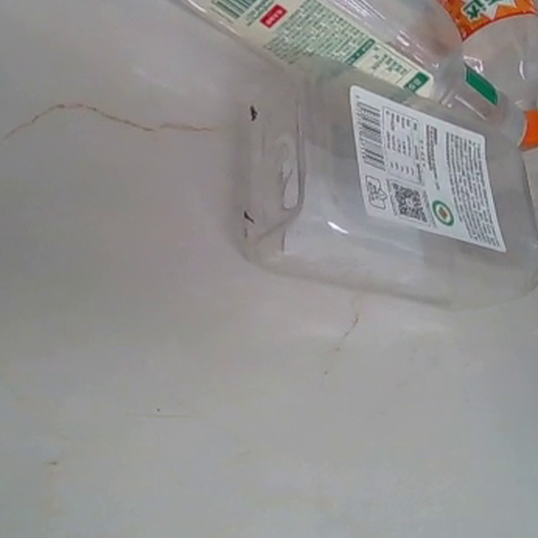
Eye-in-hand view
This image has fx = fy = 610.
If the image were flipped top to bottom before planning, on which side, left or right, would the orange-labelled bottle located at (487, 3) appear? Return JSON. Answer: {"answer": "right"}
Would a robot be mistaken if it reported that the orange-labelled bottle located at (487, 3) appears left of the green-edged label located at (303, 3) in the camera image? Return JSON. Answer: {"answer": "yes"}
